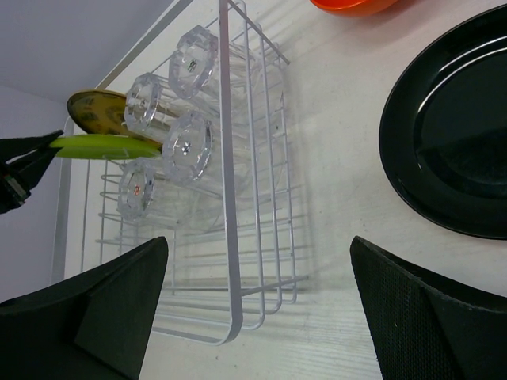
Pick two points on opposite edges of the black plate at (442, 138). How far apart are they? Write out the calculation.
Actual span ~ 13.7 cm
Edge pixels: (443, 36), (443, 226)
Span in the image = 226 - 36 = 190 px
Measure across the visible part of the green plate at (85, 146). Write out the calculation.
Actual span ~ 3.0 cm
Edge pixels: (104, 134), (104, 158)
Span in the image = 158 - 134 = 24 px
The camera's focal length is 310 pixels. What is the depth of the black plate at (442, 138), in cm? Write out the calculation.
Depth = focal length * actual span / span in the image = 310 * 13.7 / 190 = 22.4 cm
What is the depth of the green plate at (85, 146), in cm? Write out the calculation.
Depth = focal length * actual span / span in the image = 310 * 3.0 / 24 = 38.8 cm
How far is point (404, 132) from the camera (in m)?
0.240
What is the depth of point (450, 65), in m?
0.226
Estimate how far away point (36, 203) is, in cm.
80.2
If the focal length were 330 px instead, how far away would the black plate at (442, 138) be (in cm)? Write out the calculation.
Depth = focal length * actual span / span in the image = 330 * 13.7 / 190 = 23.8 cm
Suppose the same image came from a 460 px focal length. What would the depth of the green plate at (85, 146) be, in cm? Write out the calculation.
Depth = focal length * actual span / span in the image = 460 * 3.0 / 24 = 57.5 cm
